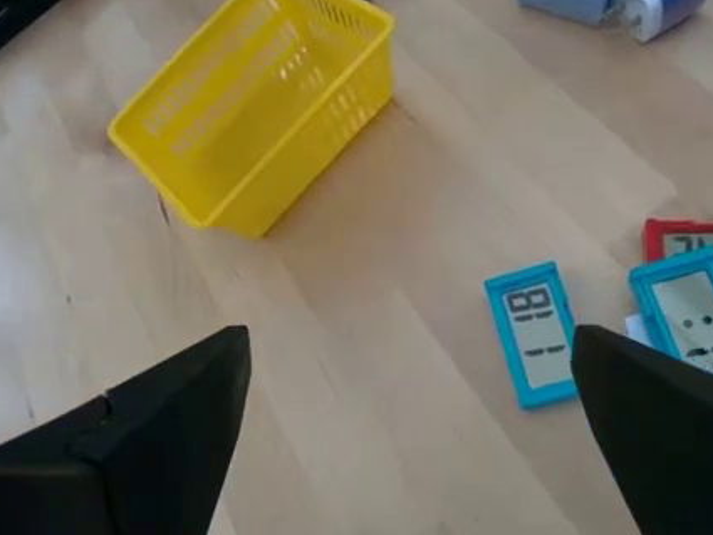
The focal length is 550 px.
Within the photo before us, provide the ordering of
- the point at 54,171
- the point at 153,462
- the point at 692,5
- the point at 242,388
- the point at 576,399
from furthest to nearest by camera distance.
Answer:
the point at 54,171
the point at 692,5
the point at 576,399
the point at 242,388
the point at 153,462

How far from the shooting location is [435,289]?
28.7 centimetres

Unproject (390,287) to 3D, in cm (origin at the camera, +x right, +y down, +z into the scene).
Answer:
(1.8, 1.1, 29.6)

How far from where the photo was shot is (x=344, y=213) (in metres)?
0.321

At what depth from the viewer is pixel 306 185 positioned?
32.9cm

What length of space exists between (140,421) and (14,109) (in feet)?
1.669

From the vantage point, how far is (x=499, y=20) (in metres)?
0.330

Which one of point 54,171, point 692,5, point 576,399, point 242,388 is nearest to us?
point 242,388

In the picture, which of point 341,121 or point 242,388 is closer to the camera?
point 242,388

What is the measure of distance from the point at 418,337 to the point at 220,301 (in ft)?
0.412

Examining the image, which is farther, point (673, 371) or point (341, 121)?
point (341, 121)

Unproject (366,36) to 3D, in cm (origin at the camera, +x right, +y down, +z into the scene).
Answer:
(0.6, -13.5, 31.4)

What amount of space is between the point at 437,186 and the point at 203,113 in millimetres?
165

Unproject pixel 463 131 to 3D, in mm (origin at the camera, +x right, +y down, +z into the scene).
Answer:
(62, -79, 313)

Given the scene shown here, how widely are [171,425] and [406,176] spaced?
0.258 meters

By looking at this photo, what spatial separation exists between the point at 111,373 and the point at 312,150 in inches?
7.34

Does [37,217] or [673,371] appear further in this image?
[37,217]

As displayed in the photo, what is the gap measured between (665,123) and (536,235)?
0.291 ft

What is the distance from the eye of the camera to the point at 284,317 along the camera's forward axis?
31.3 centimetres

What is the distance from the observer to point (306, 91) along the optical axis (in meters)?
0.363

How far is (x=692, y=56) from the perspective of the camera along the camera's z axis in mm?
281

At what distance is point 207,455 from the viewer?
0.282 feet

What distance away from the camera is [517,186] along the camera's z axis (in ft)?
0.951
